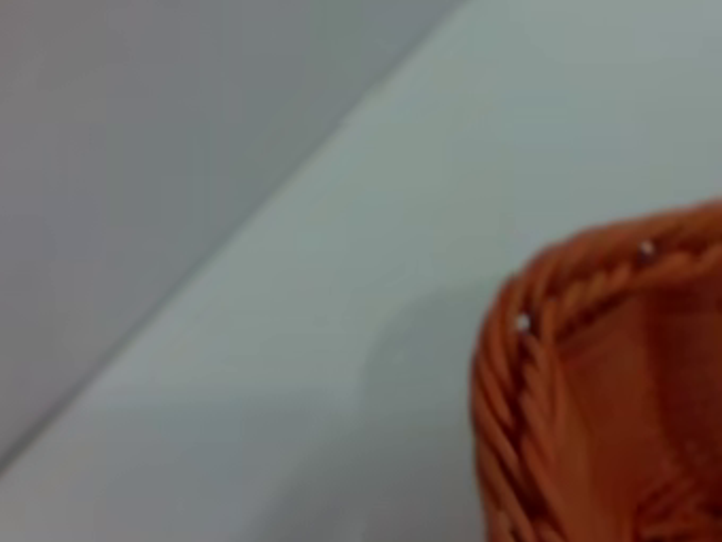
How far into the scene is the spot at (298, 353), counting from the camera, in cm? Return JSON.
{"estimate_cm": 34.3}

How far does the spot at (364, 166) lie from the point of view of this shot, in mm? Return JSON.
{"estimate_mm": 366}

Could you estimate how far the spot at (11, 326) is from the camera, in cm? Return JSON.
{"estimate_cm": 30.0}

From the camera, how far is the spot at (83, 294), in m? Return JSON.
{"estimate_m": 0.316}

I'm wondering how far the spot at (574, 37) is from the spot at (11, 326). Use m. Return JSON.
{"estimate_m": 0.183}

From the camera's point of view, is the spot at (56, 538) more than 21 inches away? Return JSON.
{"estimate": false}

